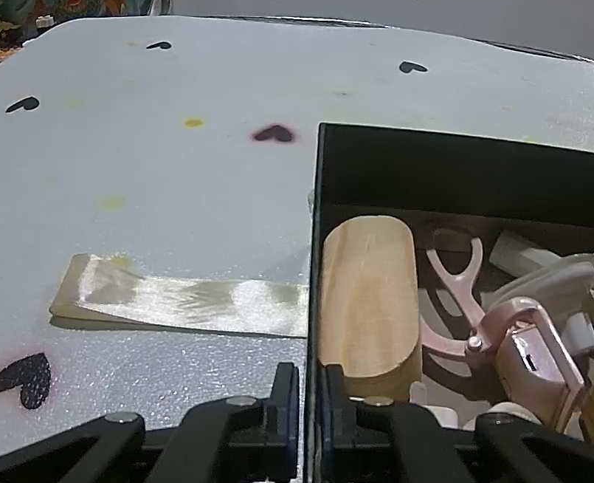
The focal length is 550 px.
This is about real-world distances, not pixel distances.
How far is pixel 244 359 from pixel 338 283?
5.0 cm

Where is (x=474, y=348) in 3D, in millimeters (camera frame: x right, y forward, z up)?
(68, 202, -41)

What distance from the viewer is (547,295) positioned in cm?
20.4

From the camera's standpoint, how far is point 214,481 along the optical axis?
0.07m

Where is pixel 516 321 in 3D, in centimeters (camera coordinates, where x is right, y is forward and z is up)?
(8.3, 19.6, -3.0)

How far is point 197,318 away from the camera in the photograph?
0.24 meters

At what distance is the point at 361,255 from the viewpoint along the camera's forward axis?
0.23m

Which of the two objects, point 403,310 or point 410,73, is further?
point 410,73

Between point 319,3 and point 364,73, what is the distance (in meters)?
0.78

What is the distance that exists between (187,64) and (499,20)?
923 mm

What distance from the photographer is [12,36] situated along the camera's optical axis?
928 mm

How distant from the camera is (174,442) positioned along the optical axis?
86 millimetres

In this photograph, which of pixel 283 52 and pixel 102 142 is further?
pixel 283 52

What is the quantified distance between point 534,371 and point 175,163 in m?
0.25

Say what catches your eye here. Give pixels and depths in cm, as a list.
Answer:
- black box [526,168]: 24.9 cm

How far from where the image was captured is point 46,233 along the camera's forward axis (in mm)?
283

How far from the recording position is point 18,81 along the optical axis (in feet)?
1.48

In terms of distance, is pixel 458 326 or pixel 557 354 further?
pixel 458 326
